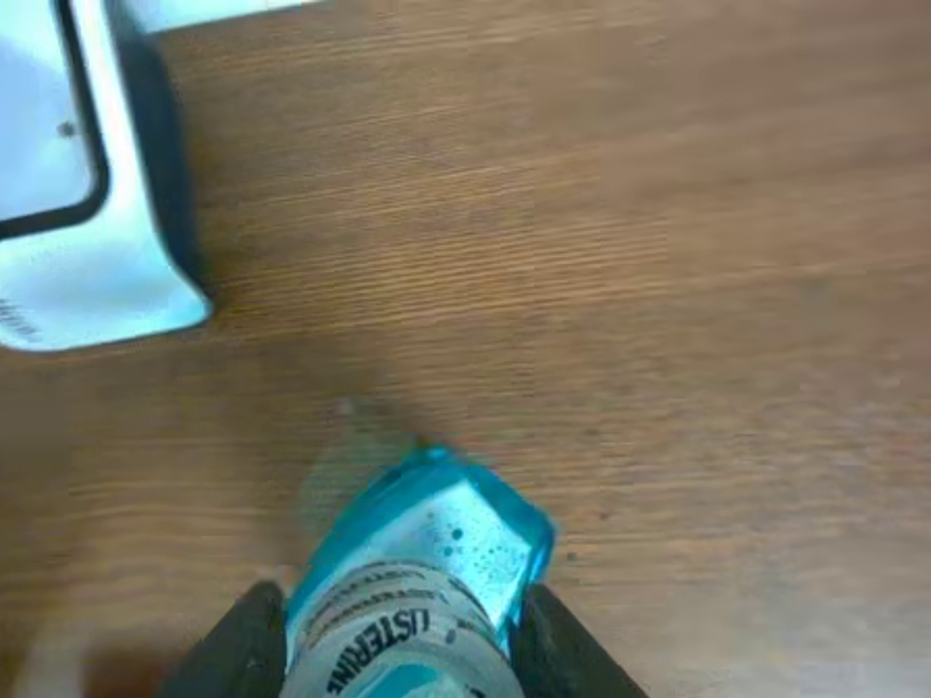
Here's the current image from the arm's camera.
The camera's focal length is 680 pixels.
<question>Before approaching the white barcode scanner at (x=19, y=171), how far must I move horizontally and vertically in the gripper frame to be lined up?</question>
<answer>left by 12.6 centimetres, then up by 3.9 centimetres</answer>
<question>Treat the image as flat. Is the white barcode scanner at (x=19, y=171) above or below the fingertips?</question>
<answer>above</answer>
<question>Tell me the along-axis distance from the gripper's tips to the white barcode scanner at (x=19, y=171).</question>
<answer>15.7 centimetres</answer>
